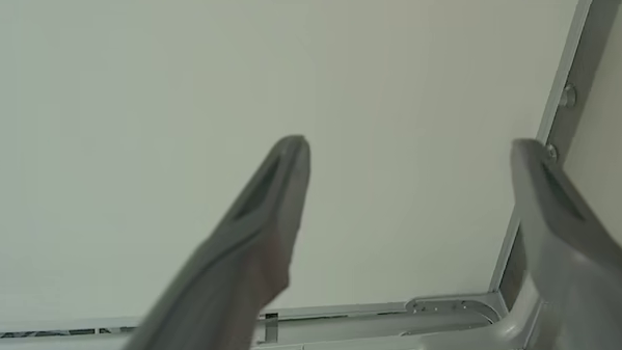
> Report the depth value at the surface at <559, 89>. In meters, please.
0.715 m
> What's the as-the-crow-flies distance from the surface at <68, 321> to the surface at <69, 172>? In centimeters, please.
30.1 cm
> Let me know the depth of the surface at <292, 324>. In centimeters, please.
95.7 cm
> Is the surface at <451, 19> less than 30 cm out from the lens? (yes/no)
no
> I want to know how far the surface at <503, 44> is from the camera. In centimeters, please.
67.0 cm
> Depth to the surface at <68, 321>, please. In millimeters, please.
923 mm
